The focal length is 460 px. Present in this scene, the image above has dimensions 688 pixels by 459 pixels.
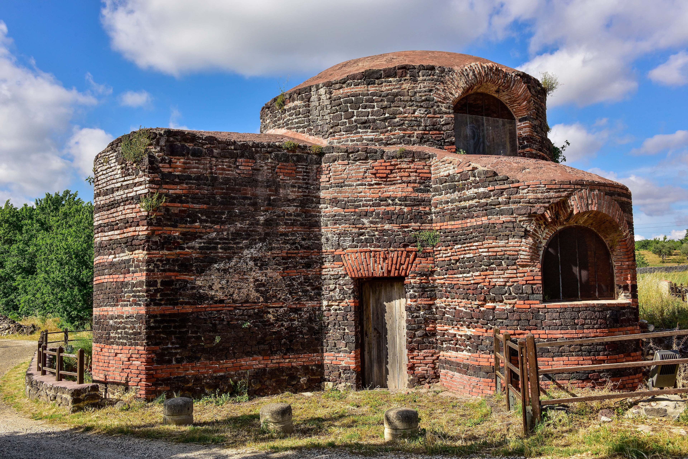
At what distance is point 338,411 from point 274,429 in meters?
1.48

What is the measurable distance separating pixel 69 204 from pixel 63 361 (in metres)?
28.0

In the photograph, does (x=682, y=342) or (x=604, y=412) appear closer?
(x=604, y=412)

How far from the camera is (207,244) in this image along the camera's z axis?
29.1 feet

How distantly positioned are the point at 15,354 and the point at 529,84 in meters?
20.1

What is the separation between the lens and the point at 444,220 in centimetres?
922

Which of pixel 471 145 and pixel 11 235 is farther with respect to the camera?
pixel 11 235

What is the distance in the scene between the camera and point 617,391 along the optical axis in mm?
7949

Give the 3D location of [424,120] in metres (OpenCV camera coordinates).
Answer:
(1.79, -2.42, 10.23)

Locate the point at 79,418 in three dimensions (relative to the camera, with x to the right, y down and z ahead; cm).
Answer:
(-442, 317, 772)

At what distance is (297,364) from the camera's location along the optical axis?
9.24 metres

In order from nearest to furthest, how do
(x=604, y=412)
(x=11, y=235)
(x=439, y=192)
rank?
(x=604, y=412)
(x=439, y=192)
(x=11, y=235)

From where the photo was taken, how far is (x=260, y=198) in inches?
367

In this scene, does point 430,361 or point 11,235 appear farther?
point 11,235

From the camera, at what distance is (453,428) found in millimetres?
6613

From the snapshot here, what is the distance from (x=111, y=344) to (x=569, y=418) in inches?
317

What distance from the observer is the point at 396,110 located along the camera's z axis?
33.5ft

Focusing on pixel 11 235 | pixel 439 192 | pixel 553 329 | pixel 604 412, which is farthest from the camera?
pixel 11 235

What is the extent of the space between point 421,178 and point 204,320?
5136mm

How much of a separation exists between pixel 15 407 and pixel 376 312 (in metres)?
7.54

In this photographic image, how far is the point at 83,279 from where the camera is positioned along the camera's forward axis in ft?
60.2

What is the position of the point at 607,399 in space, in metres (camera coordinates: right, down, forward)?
(3.66, 2.36, 6.40)

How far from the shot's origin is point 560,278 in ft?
27.8
